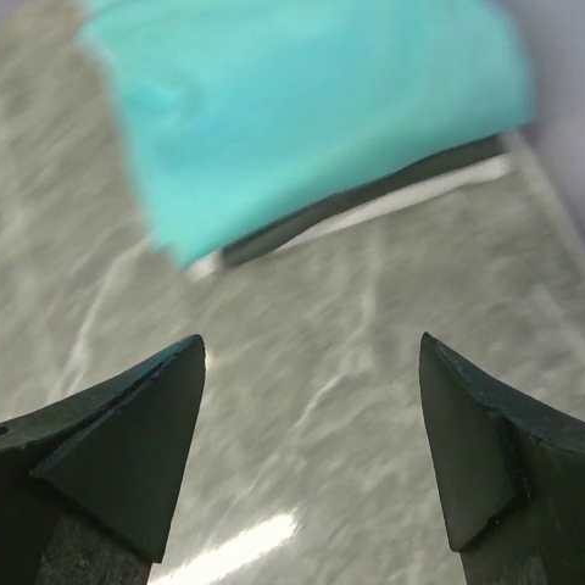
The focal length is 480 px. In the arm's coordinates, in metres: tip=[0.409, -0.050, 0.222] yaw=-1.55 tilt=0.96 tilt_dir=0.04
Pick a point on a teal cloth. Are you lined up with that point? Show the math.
Teal cloth: pixel (261, 109)
Spot straight below the gripper: (331, 338)
Gap right in the picture ≈ -0.038 m
Gap up in the picture ≈ 0.138 m
Picture right, in the arm's axes = (cos(yaw), sin(yaw)) = (cos(-1.55), sin(-1.55)) = (0.021, -1.000)
Picture up, in the arm's axes = (-sin(yaw), cos(yaw)) = (1.000, 0.021)
Move = gap right × picture right + gap up × picture up = -0.038 × (0.021, -1.000) + 0.138 × (1.000, 0.021) = (0.137, 0.041) m
Goal = tip + move = (0.409, -0.050) + (0.137, 0.041) = (0.546, -0.009) m
Length of the move = √(0.137² + 0.041²) = 0.143 m
Lined up (within 0.02 m)? 0.143 ≥ 0.02, so no
